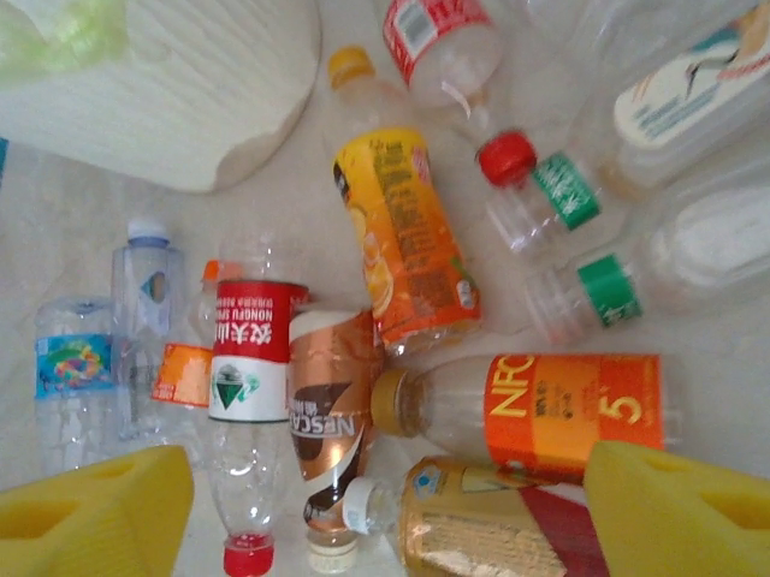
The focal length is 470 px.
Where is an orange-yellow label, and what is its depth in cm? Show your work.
Pixel: (421, 287)
Endpoints: (360, 244), (445, 219)
Size in pixels = sqrt((445 - 360)**2 + (244 - 219)**2) = 89 px
Real size ~ 5.1 cm
Depth = focal length * real size / size in pixels = 470 * 5.1 / 89 = 26.9 cm
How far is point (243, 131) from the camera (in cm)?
35.0
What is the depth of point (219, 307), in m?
0.313
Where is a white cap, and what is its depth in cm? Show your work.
Pixel: (330, 555)
Endpoints: (309, 559), (356, 556)
Size in pixels = sqrt((356 - 309)**2 + (559 - 556)**2) = 47 px
Real size ~ 2.9 cm
Depth = focal length * real size / size in pixels = 470 * 2.9 / 47 = 29.0 cm
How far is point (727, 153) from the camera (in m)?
0.210
